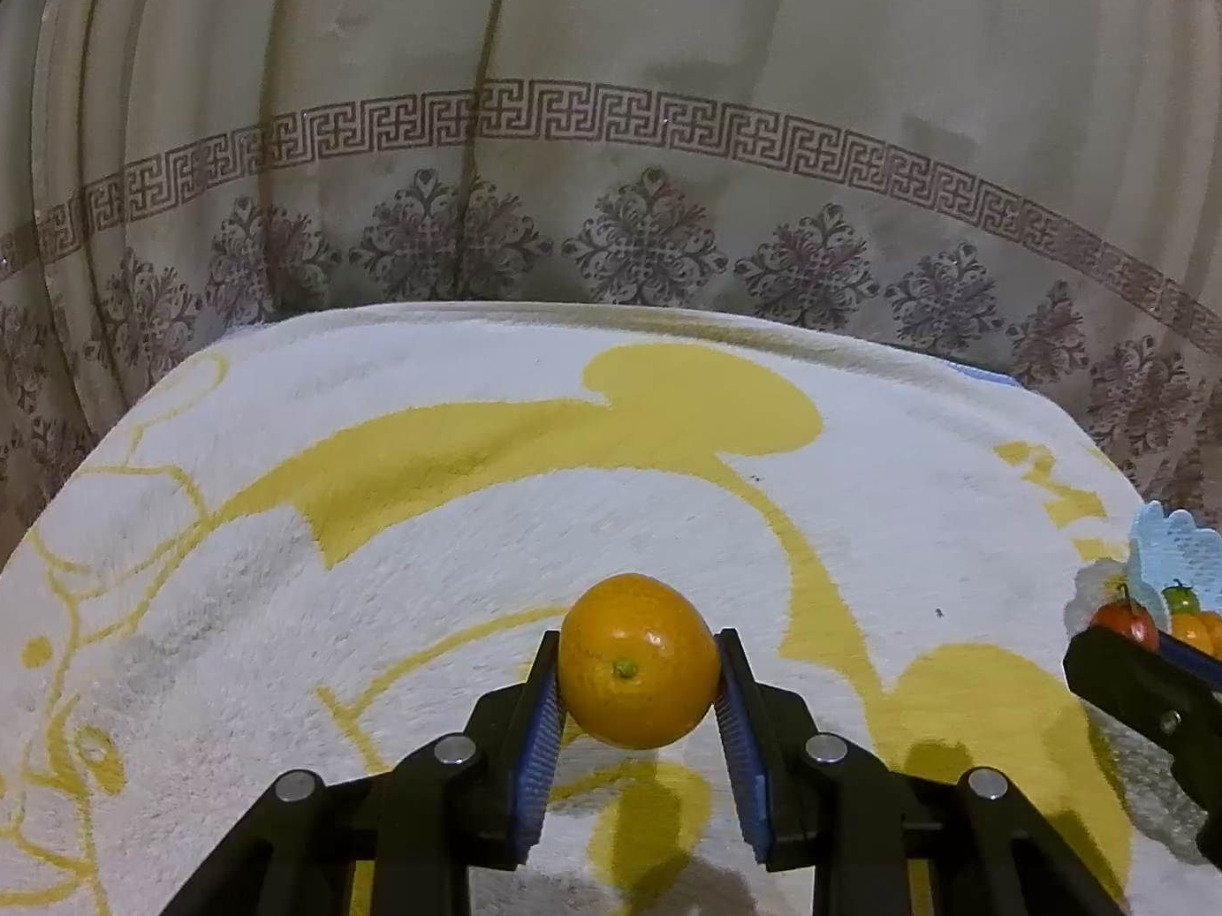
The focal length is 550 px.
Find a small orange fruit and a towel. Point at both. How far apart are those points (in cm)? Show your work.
Small orange fruit: at (638, 655), depth ≈ 9.4 cm
Towel: at (338, 532), depth ≈ 20.8 cm
Gap across the image ≈ 13.0 cm
Depth gap = 20.8 - 9.4 = 11.4 cm
Total distance = sqrt(gap across the image^2 + depth gap^2) = sqrt(13.0^2 + 11.4^2) = 17.3 cm
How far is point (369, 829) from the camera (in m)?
0.06
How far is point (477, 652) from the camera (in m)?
0.18
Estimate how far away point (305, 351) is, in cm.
31.3
